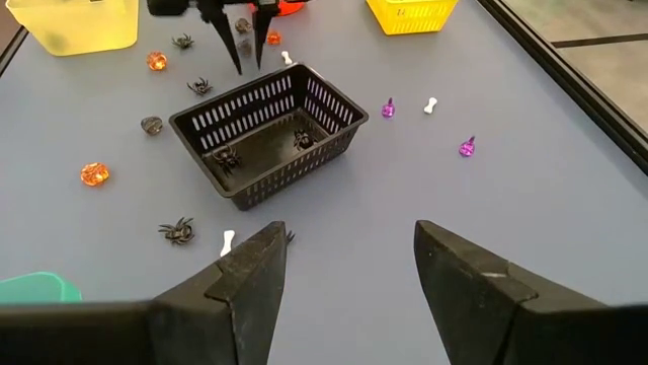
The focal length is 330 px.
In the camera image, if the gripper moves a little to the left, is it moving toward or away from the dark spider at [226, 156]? toward
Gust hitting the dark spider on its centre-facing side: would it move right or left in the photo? left
